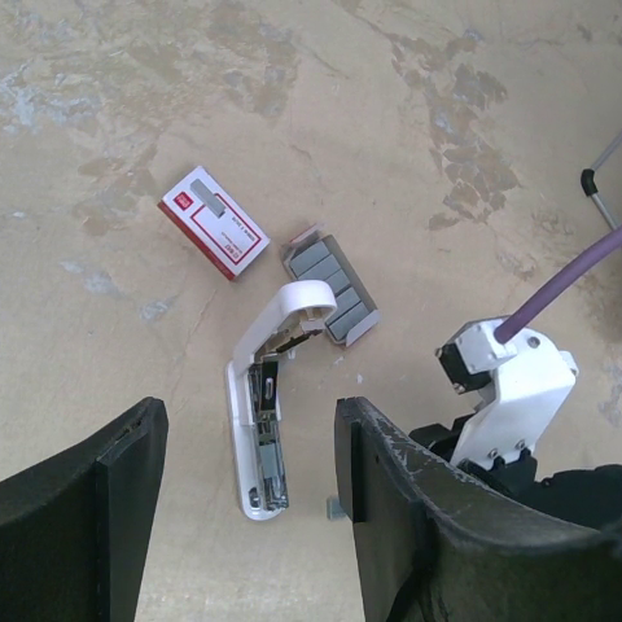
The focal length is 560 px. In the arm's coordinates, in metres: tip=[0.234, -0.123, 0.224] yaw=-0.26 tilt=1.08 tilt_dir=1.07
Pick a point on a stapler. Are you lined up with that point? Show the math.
Stapler: pixel (263, 434)
Going straight down, the gripper lands at: (132, 419)
Offset right in the image: about 0.075 m
Offset up in the image: about -0.009 m
Image right, in the arm's axes = (cos(yaw), sin(yaw)) = (cos(-0.26), sin(-0.26)) = (0.966, -0.257)
Image up, in the arm's axes = (-sin(yaw), cos(yaw)) = (0.257, 0.966)
Move = offset right * image right + offset up * image up = 0.075 * (0.966, -0.257) + (-0.009) * (0.257, 0.966) = (0.070, -0.028) m
Target = tip + move = (0.234, -0.123) + (0.070, -0.028) = (0.304, -0.151) m
Distance to move = sqrt(0.070^2 + (-0.028)^2) = 0.075 m
Lined up (within 0.02 m)? 0.075 >= 0.02, so no
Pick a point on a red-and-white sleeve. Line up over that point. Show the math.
Red-and-white sleeve: pixel (213, 220)
Going straight down, the gripper lands at: (132, 419)
Offset right in the image: about 0.041 m
Offset up in the image: about 0.126 m
Image right, in the arm's axes = (cos(yaw), sin(yaw)) = (cos(-0.26), sin(-0.26)) = (0.966, -0.257)
Image up, in the arm's axes = (-sin(yaw), cos(yaw)) = (0.257, 0.966)
Move = offset right * image right + offset up * image up = 0.041 * (0.966, -0.257) + 0.126 * (0.257, 0.966) = (0.072, 0.111) m
Target = tip + move = (0.234, -0.123) + (0.072, 0.111) = (0.306, -0.012) m
Distance to move = sqrt(0.072^2 + 0.111^2) = 0.132 m
Lined up to begin with (within 0.02 m)? 0.132 >= 0.02, so no
